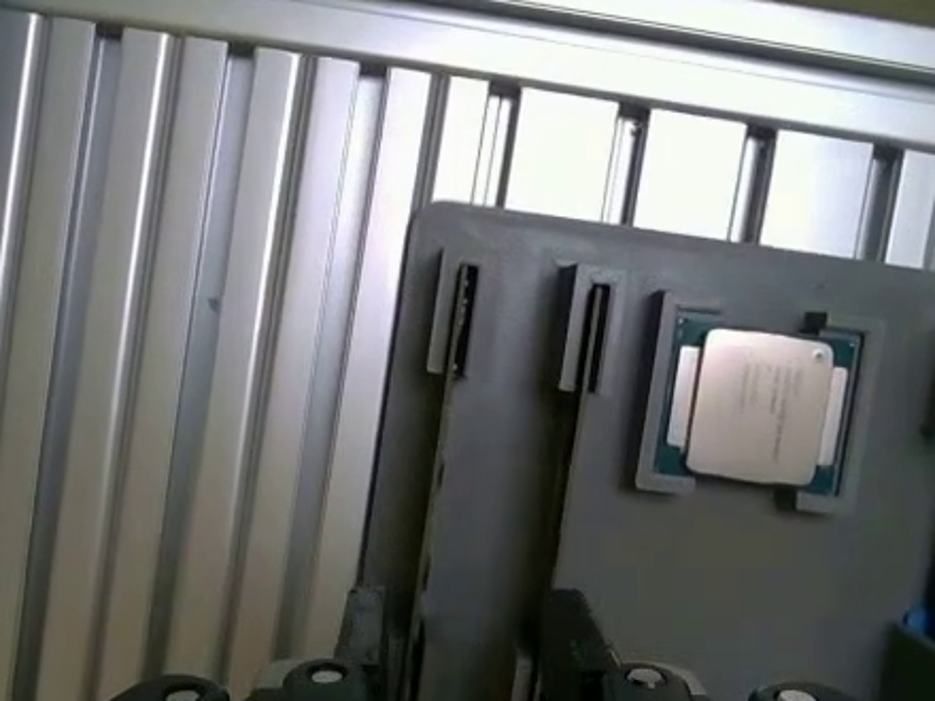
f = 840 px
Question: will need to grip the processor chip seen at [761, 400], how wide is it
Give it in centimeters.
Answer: roughly 3.8 centimeters

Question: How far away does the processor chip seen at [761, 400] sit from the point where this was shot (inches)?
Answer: I'd say 9.3 inches.

